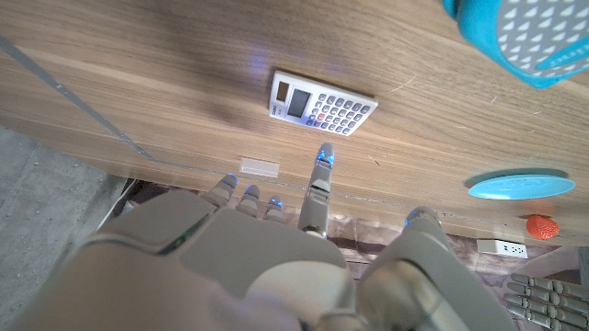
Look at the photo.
Tell me the distance from the camera to the spot at (448, 95). [cm] A rough figure will do.
15 cm.
Tell me the distance from the camera to the spot at (121, 150). [cm] A rough figure will do.
38 cm.
Tell me the distance from the camera to the spot at (523, 216). [cm] A rough figure will do.
43 cm.
Tell me the distance from the camera to the spot at (356, 99). [cm] A rough figure will do.
16 cm.
Tell me the distance from the camera to the spot at (64, 212). [cm] A rough figure will do.
50 cm.
Tell me the distance from the camera to the spot at (75, 133). [cm] A rough figure will do.
33 cm.
Check whether the distance from the camera to the spot at (403, 151) exceeds 10 cm. True or false?
True.
